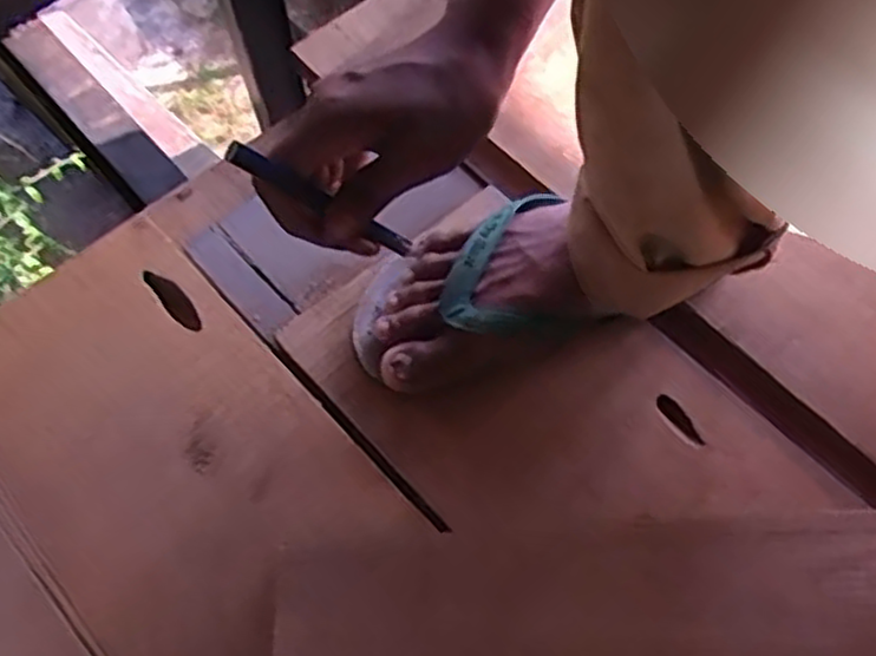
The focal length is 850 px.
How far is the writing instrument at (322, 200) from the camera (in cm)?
43.1
